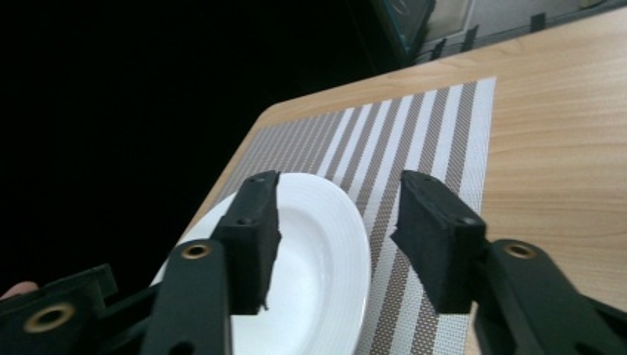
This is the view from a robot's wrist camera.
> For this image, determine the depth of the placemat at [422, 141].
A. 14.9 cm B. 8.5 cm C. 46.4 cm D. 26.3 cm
D.
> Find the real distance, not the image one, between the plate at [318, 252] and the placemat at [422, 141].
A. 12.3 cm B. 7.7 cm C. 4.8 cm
A.
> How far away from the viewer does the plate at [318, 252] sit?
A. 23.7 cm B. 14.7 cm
A.
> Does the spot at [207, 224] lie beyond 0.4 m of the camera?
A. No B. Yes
A.
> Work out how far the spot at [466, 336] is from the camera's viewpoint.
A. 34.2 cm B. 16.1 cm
B.
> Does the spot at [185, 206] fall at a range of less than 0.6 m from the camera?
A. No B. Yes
A.
